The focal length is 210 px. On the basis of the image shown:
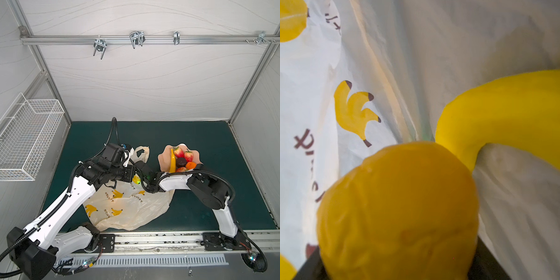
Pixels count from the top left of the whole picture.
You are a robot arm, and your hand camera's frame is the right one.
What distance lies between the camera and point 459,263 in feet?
0.243

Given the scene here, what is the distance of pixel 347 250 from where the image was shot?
67 mm

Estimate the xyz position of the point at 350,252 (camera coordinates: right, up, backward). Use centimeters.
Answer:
(-2.2, -3.3, -6.7)

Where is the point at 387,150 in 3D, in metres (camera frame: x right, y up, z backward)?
(-0.013, -0.004, -0.080)

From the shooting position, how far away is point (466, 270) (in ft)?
0.254

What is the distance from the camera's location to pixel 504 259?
0.536 ft

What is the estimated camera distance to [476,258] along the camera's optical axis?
8.7cm

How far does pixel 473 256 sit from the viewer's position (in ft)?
0.285

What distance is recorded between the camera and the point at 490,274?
0.260ft

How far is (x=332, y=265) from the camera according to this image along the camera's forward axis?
0.068 m

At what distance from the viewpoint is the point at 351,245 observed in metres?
0.067
